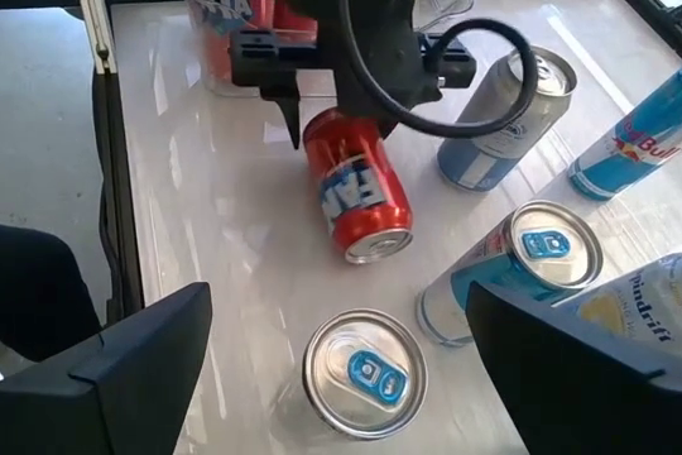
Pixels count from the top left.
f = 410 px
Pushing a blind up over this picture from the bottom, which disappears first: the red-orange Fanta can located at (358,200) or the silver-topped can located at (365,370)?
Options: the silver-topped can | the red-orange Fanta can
the silver-topped can
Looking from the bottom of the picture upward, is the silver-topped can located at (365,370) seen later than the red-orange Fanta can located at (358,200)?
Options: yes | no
no
